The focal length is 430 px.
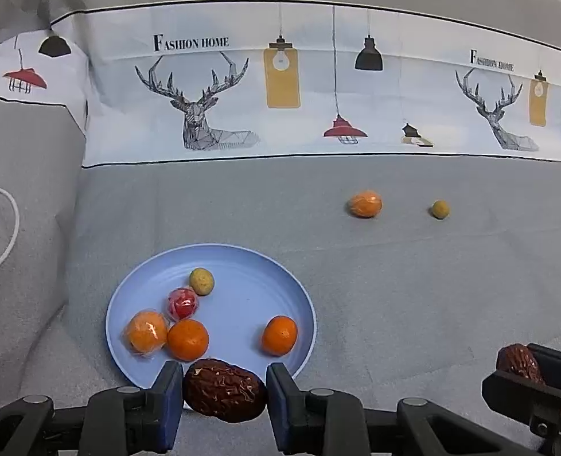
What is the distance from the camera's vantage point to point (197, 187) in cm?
58.4

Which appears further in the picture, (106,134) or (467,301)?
(106,134)

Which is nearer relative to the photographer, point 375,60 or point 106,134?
point 106,134

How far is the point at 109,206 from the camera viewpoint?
0.531 metres

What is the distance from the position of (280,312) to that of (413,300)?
0.155m

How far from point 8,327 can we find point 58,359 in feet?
0.246

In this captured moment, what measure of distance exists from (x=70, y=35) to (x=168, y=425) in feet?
2.340

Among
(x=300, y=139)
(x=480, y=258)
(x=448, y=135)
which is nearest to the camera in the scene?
(x=480, y=258)

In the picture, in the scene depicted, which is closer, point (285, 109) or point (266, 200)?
point (266, 200)

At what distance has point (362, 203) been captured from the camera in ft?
1.835

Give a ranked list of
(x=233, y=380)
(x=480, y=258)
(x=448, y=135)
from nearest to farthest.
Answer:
(x=233, y=380)
(x=480, y=258)
(x=448, y=135)

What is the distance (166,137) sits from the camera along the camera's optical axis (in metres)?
0.669

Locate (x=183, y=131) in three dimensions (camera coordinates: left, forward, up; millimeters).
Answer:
(156, 681, 161)

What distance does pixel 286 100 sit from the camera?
2.397 feet

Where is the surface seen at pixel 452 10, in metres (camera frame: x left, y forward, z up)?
(-0.352, 0.722, 0.436)

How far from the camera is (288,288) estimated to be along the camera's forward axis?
0.436 meters

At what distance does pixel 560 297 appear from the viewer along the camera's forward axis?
1.586ft

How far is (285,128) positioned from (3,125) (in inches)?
17.78

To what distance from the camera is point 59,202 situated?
0.385 m

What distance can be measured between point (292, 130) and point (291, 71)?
0.112 metres

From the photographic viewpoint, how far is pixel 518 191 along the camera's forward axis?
66.5 cm

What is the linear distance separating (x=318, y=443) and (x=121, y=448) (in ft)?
0.164

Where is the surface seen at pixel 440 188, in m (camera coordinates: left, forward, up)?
(-0.253, 0.639, 0.065)
